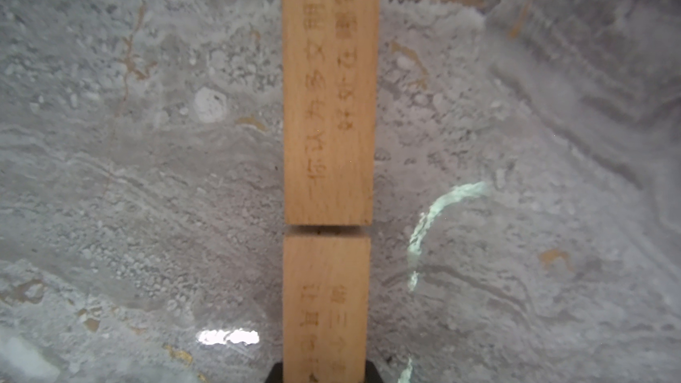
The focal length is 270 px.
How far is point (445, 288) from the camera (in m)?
0.09
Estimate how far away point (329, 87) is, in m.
0.07
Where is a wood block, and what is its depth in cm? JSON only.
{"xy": [329, 18], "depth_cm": 6.7}
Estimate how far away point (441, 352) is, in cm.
9.5
